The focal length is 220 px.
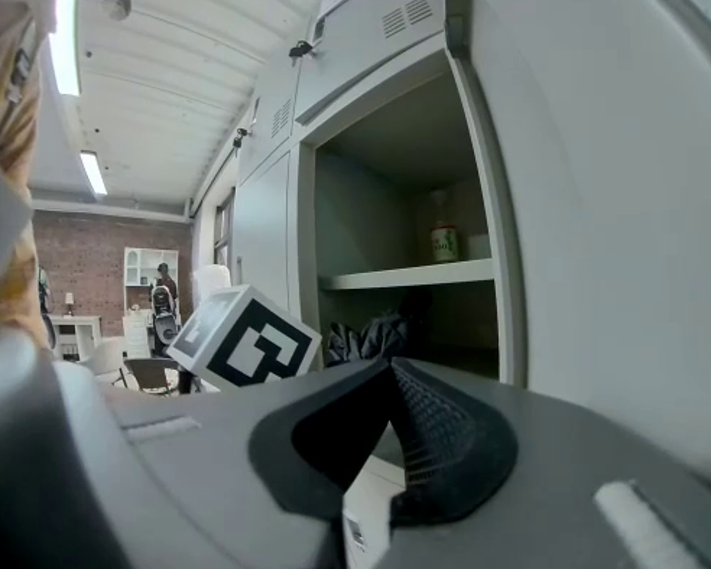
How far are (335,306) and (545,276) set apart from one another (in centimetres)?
29.4

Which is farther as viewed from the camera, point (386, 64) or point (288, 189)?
point (288, 189)

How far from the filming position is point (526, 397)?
2.41 inches

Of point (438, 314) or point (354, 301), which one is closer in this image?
point (354, 301)

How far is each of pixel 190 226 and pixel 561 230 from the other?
5.45 metres

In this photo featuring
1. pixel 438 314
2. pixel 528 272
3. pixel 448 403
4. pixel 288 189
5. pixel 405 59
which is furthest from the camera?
pixel 438 314

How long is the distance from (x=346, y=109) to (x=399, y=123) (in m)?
0.10

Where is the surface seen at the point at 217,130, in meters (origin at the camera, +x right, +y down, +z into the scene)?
(-1.695, -1.719, 2.010)

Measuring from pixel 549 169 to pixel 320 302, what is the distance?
1.029 feet

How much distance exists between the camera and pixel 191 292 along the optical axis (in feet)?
13.36

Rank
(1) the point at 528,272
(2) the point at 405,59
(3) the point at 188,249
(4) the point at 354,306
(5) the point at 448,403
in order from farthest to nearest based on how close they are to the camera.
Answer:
1. (3) the point at 188,249
2. (4) the point at 354,306
3. (2) the point at 405,59
4. (1) the point at 528,272
5. (5) the point at 448,403

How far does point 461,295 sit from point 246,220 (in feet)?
1.77

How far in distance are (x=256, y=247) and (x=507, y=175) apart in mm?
405

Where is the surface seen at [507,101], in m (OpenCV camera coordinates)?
(0.101, -0.123, 0.094)

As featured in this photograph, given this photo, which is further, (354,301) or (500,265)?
(354,301)

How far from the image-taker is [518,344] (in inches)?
4.70

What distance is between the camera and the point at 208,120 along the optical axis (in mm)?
1807

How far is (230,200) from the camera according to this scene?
10.553 ft

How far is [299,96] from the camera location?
0.945ft

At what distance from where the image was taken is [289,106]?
1.050 ft

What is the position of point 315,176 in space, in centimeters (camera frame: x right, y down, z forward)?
(-7.2, -18.0, 34.3)

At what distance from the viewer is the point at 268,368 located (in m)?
0.14

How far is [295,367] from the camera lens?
15.4cm
